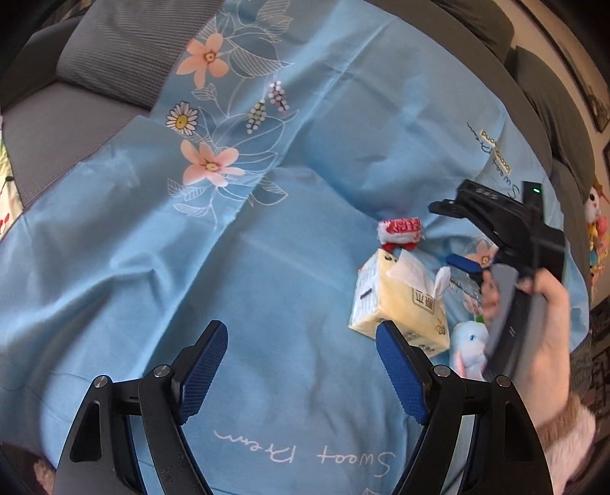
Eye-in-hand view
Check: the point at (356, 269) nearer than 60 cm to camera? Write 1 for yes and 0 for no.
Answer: 1
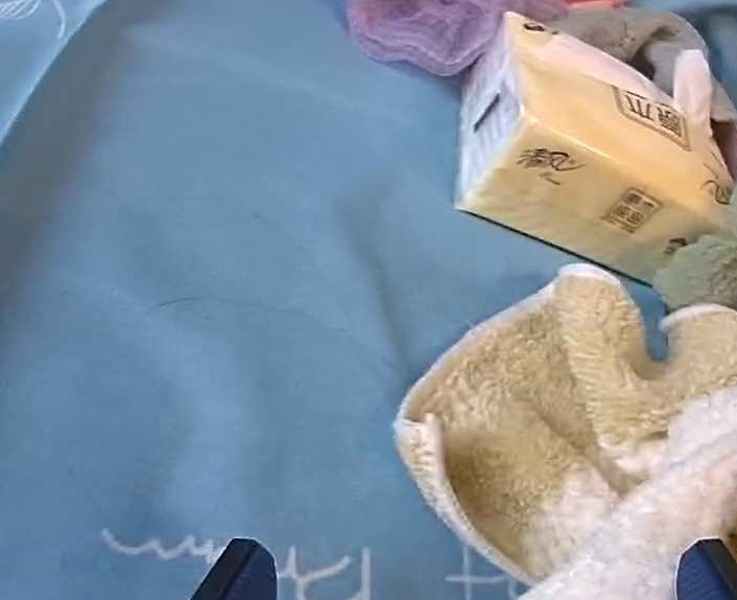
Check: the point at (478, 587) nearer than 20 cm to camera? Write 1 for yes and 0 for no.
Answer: 1
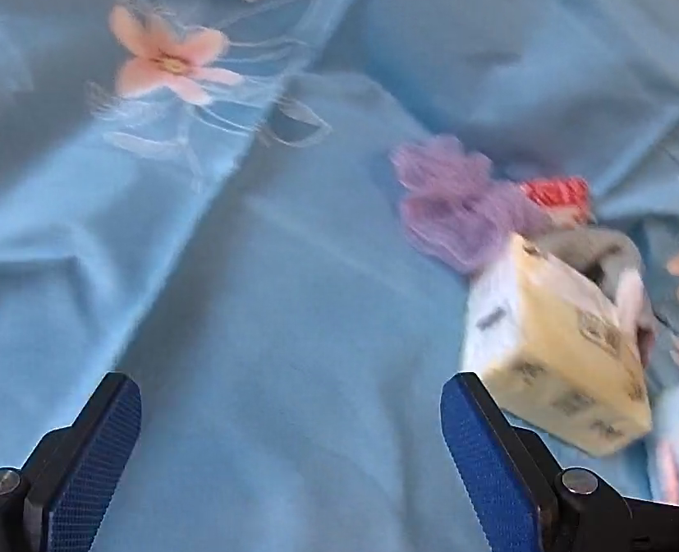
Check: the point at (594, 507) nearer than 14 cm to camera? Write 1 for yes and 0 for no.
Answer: 1
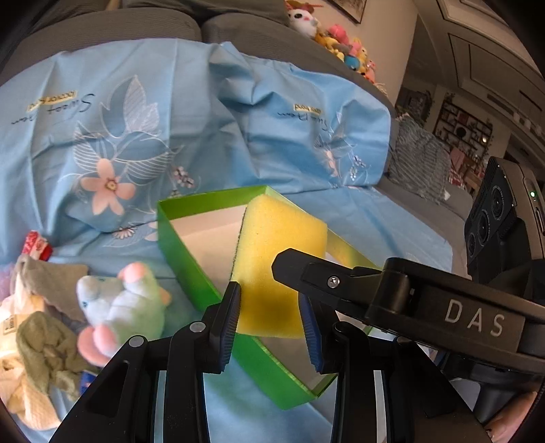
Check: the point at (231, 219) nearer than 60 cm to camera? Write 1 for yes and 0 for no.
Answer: 1
